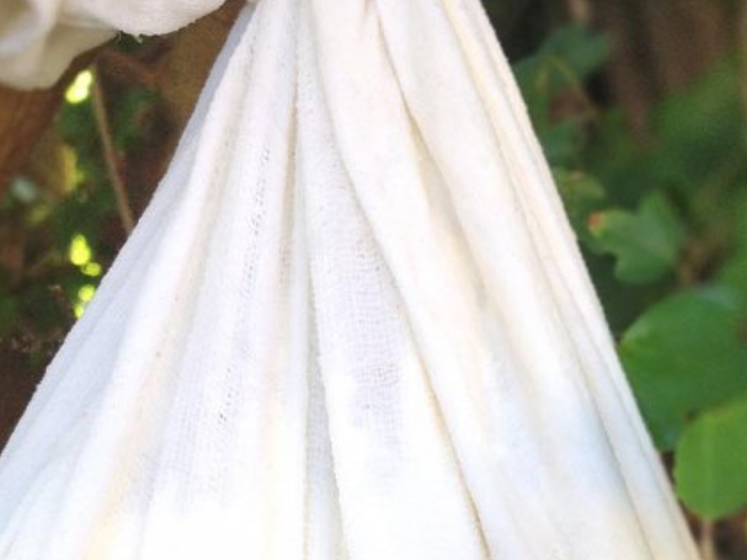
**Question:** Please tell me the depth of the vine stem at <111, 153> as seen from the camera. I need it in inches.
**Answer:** 18.5 inches

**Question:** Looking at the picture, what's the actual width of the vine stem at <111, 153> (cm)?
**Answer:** 0.3 centimetres

